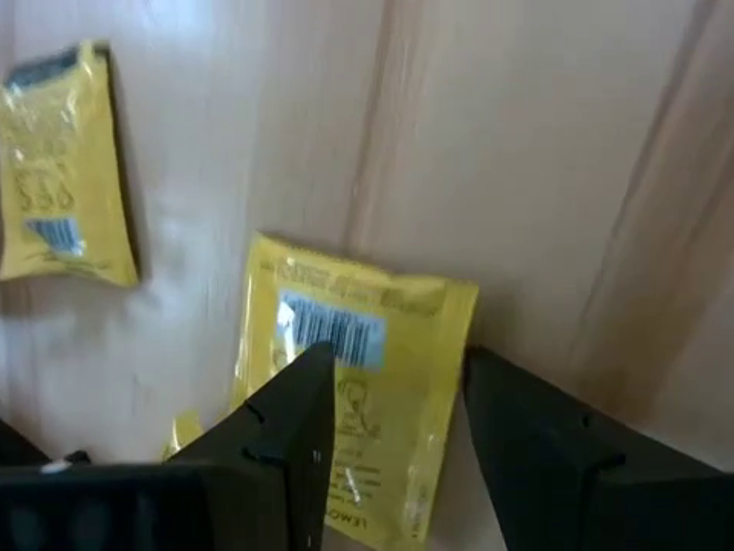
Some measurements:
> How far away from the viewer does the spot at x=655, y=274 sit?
0.092m
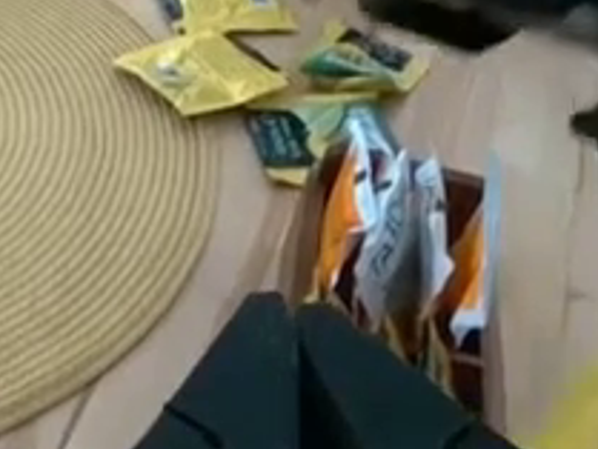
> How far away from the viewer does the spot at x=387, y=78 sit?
0.519m
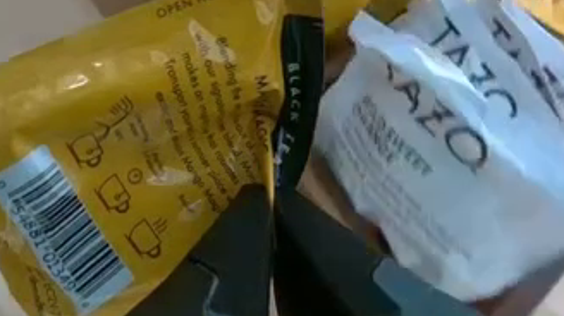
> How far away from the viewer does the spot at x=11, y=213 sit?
0.102m
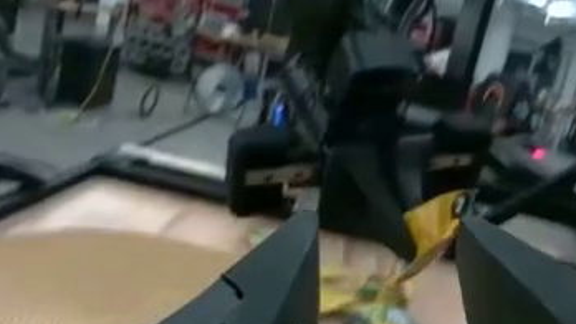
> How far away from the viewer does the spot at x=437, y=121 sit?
0.331m
